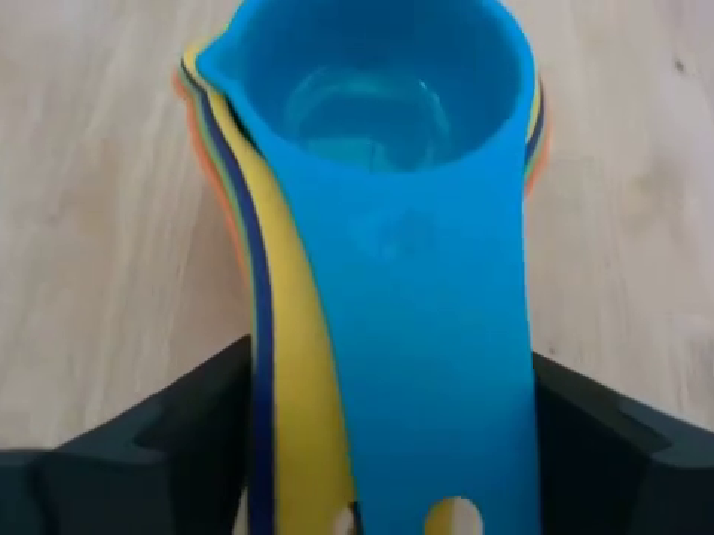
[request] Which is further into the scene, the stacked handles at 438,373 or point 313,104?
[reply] point 313,104
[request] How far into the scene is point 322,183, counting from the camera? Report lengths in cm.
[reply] 9 cm
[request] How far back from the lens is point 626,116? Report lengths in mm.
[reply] 186 mm
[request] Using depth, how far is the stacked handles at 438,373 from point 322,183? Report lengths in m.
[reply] 0.04 m
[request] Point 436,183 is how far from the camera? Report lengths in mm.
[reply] 89 mm
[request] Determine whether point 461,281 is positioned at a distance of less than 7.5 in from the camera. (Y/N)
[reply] Y
